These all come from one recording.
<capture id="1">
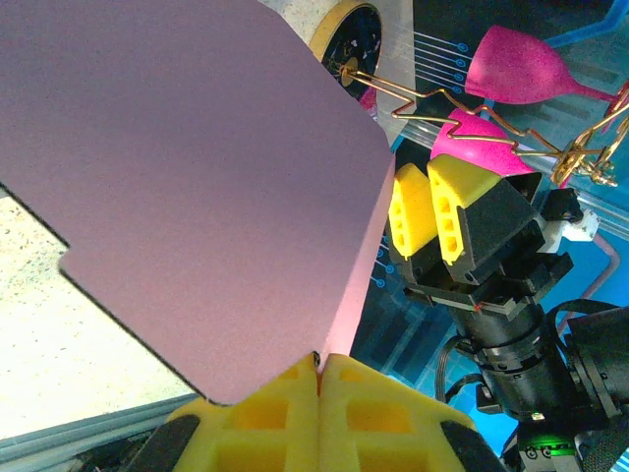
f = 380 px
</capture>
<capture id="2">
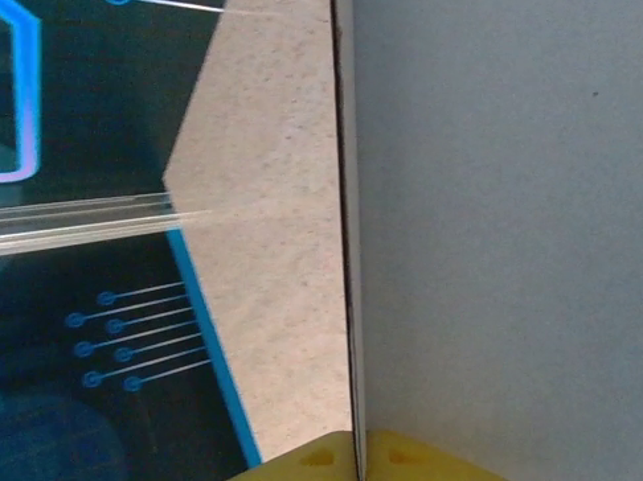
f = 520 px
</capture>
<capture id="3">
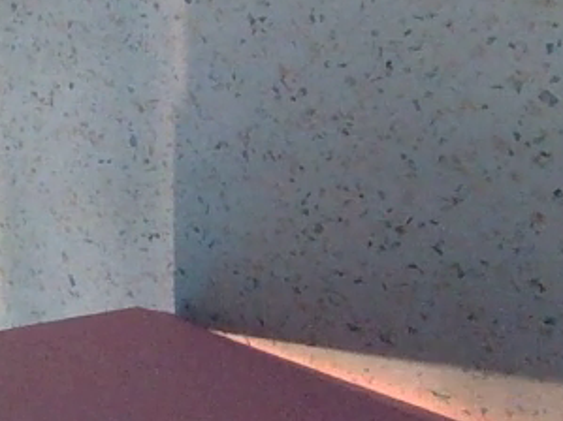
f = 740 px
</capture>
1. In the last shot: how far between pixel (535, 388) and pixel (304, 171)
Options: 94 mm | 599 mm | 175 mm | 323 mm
94 mm
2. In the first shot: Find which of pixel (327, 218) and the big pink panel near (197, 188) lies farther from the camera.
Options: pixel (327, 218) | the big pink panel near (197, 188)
pixel (327, 218)
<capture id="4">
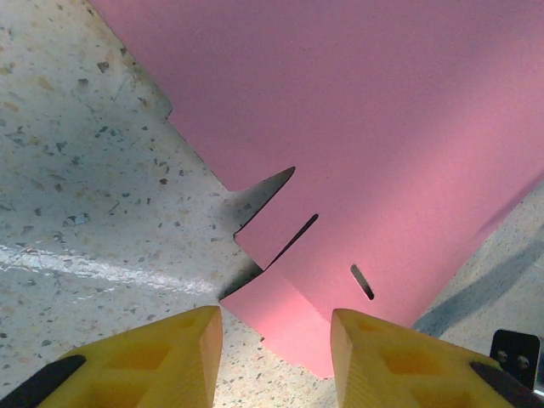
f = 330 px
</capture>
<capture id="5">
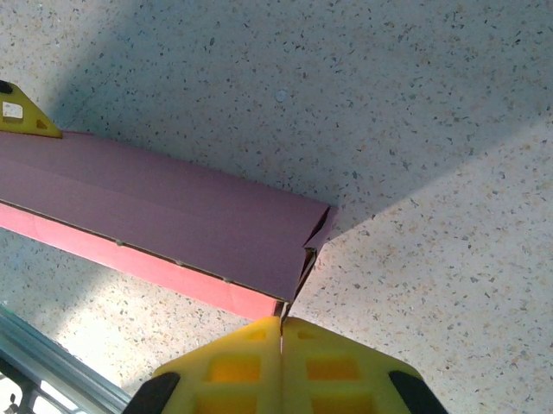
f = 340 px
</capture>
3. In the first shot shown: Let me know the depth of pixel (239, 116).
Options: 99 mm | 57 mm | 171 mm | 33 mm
99 mm
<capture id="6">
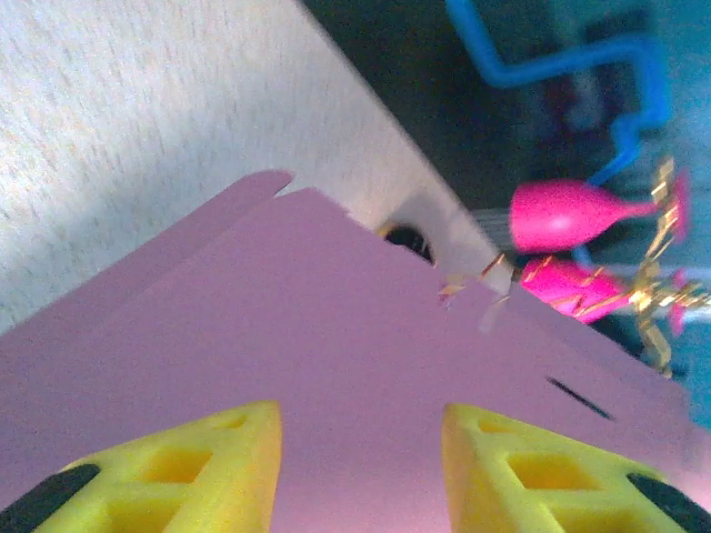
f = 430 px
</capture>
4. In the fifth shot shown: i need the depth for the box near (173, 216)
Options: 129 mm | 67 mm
129 mm
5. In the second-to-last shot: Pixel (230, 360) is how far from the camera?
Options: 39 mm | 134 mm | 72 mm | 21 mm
72 mm
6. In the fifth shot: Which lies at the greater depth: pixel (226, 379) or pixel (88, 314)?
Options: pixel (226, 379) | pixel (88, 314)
pixel (88, 314)
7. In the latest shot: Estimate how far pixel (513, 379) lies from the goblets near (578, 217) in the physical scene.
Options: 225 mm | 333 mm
333 mm
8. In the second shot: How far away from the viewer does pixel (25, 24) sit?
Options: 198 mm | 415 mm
415 mm
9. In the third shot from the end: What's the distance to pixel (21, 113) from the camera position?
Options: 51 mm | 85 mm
85 mm
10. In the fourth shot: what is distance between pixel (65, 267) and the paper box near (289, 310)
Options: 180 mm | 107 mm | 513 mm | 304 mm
107 mm
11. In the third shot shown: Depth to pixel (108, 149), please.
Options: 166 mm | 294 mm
294 mm
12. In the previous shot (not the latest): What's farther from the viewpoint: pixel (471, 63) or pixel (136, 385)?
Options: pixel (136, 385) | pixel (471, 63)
pixel (136, 385)
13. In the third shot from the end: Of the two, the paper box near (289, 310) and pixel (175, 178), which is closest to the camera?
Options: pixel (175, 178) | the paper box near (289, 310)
pixel (175, 178)
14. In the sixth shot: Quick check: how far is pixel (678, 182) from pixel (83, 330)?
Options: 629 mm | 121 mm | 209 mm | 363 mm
629 mm
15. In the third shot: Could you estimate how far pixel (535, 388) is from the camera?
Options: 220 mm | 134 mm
220 mm
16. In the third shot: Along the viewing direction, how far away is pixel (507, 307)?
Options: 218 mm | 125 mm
218 mm
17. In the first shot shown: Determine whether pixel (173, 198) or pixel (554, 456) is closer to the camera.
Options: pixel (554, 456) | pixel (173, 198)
pixel (173, 198)
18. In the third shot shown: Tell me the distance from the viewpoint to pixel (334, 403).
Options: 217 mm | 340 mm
217 mm
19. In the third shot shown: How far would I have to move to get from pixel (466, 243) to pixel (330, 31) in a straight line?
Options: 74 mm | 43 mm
74 mm
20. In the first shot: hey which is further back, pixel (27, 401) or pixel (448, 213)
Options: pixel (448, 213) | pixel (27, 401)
pixel (27, 401)
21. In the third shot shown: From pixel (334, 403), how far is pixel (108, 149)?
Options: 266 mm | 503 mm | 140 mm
140 mm
